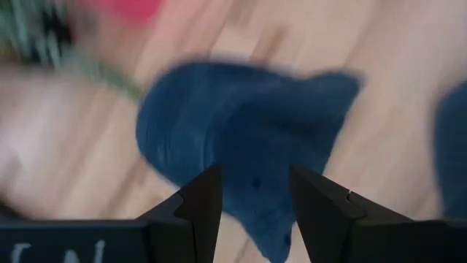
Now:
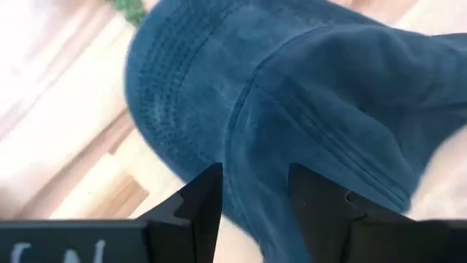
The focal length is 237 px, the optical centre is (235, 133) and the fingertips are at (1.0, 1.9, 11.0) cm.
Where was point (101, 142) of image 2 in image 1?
[132, 179]
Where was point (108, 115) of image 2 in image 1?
[130, 161]
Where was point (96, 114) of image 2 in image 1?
[123, 162]
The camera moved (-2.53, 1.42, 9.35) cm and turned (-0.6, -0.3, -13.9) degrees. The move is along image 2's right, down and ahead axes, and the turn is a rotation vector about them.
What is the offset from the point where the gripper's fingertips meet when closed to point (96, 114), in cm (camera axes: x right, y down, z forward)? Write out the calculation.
Same point in image 1: (123, 162)
Lens distortion: small
Without the rotation = (123, 162) rotated by (0.6, 0.3, 13.9) degrees = (121, 132)
Disparity in x = 121 - 96 = 25 px
Pixels from centre = 121 - 235 = -114 px
Depth = (focal length · move right - pixels from centre · move ahead) / disparity = (237 · (-2.53) - (-114) · 9.35) / 25 = (-599.61 - (-1065.9)) / 25 = 466.29 / 25 = 18.7 cm
Right of the camera = (x - centre x) · depth / focal length = (96 - 235) · 18.7 / 237 = -11.0 cm
Down from the camera = (y - centre y) · depth / focal length = (114 - 133) · 18.7 / 237 = -1.5 cm
From the fingertips = (right, down, depth) - fingertips = (-11.0, -1.5, 18.7) - (1.0, 1.9, 11.0) = (-12.0, -3.4, 7.7) cm
Would the fingertips close on that exact spot? no
